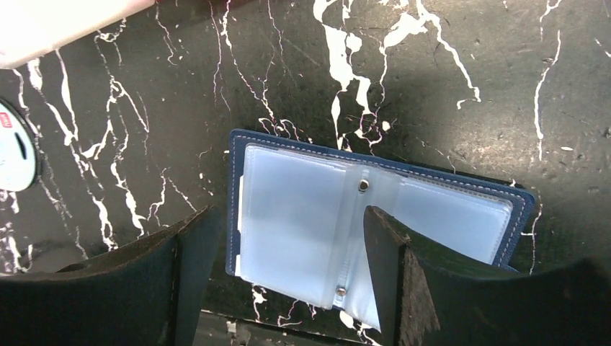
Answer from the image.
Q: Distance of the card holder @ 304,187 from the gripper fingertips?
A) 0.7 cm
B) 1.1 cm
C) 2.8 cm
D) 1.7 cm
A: C
